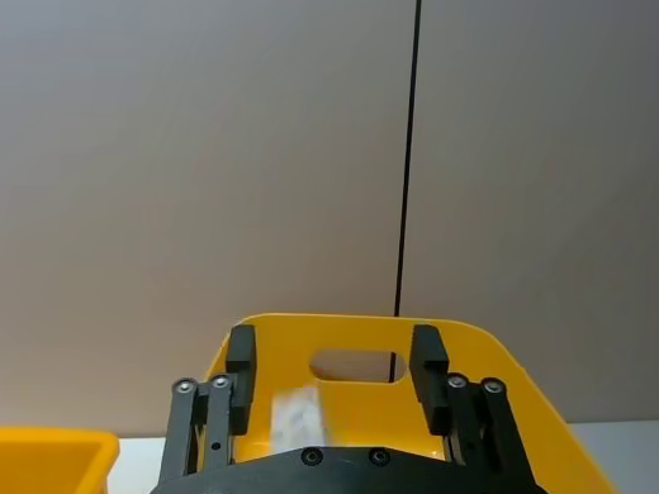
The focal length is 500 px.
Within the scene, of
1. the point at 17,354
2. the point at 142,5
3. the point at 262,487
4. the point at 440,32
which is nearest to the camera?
the point at 262,487

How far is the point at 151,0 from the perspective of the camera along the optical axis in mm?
343

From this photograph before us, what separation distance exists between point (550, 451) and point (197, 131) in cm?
31.5

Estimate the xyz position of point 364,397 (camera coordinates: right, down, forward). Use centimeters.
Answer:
(2.9, 12.6, 42.0)

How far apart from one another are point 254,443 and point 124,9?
352 millimetres

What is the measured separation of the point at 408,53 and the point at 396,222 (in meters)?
0.130

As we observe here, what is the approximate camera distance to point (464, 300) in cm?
43.6

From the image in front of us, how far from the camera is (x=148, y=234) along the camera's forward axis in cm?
38.6

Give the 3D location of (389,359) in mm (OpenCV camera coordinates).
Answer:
(53, 99, 442)

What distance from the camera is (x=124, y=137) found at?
1.193ft

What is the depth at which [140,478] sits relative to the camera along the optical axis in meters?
0.382

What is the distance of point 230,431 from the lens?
0.138 metres

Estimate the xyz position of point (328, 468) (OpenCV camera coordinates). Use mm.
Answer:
(0, 53, 119)

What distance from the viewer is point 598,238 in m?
0.434

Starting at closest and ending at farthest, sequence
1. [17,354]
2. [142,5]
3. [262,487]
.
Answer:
[262,487] < [142,5] < [17,354]

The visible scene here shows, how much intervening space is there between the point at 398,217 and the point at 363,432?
0.185 metres

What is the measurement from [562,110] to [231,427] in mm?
371

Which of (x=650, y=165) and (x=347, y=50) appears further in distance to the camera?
(x=650, y=165)

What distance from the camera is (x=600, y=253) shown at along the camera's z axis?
0.438 m

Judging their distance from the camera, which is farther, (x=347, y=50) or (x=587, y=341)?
(x=587, y=341)

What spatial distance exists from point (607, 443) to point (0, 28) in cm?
59.4

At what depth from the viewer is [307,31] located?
0.362 m

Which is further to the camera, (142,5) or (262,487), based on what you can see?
(142,5)
